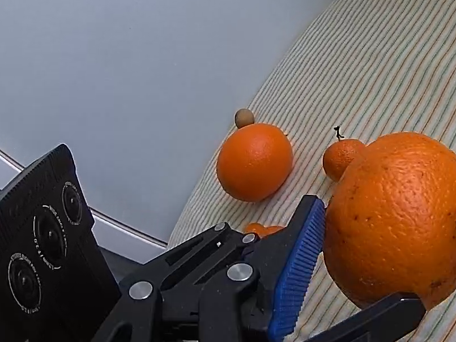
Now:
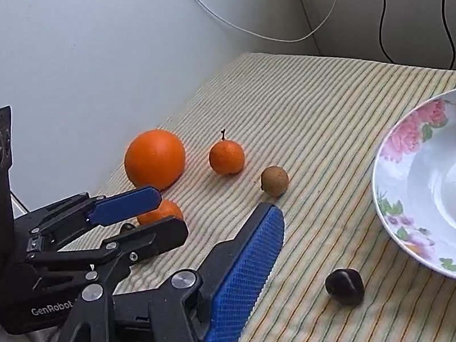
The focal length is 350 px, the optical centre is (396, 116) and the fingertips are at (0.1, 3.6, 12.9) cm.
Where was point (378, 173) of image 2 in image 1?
out of view
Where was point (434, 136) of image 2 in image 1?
out of view
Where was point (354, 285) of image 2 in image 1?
out of view
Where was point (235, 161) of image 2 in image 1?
[360, 168]
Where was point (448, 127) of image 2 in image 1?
out of view
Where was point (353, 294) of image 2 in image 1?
out of view
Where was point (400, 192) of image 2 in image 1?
out of view
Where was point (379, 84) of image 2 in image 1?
out of view
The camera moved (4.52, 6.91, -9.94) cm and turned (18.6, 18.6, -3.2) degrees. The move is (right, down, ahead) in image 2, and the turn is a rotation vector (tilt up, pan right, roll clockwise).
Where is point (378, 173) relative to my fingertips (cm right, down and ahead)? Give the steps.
Match in image 1: out of view, so can't triangulate
Depth: about 24.2 cm
Right of the camera = (x - centre x) * depth / focal length = (378 - 396) * 24.2 / 350 = -1.2 cm
Down from the camera = (y - centre y) * depth / focal length = (173 - 116) * 24.2 / 350 = 3.9 cm
Offset = (right, down, depth) - fingertips = (-1.2, 3.9, 24.2) - (0.1, 3.6, 12.9) = (-1.3, 0.3, 11.3) cm
Is that point where the fingertips would close? no
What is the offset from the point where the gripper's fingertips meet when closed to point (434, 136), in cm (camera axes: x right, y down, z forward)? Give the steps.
Match in image 1: out of view, so can't triangulate
Depth: about 27.9 cm
Right of the camera = (x - centre x) * depth / focal length = (434 - 396) * 27.9 / 350 = 3.0 cm
Down from the camera = (y - centre y) * depth / focal length = (136 - 116) * 27.9 / 350 = 1.6 cm
Offset = (right, down, depth) - fingertips = (3.0, 1.6, 27.9) - (0.1, 3.6, 12.9) = (2.9, -2.0, 15.0) cm
Is that point where the fingertips would close? no
